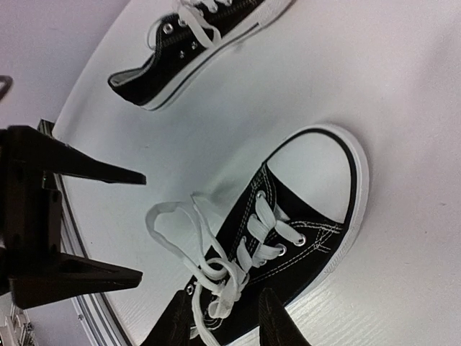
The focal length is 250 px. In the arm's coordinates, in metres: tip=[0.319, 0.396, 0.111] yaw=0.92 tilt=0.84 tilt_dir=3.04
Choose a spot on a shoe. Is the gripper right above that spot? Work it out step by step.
Shoe: at (290, 227)
Where the gripper would land: (285, 268)
Error right in the picture ≈ 0.007 m
Error up in the picture ≈ 0.029 m
Picture right, in the arm's axes = (cos(yaw), sin(yaw)) = (cos(0.92), sin(0.92)) = (0.606, 0.796)
Picture up, in the arm's axes = (-sin(yaw), cos(yaw)) = (-0.796, 0.606)
Move = error right × picture right + error up × picture up = 0.007 × (0.606, 0.796) + 0.029 × (-0.796, 0.606) = (-0.019, 0.023) m
New position = tip + move = (0.319, 0.396) + (-0.019, 0.023) = (0.300, 0.419) m
Length of the move = √((-0.019)² + 0.023²) = 0.030 m
Lined up (within 0.02 m)? 0.030 ≥ 0.02, so no
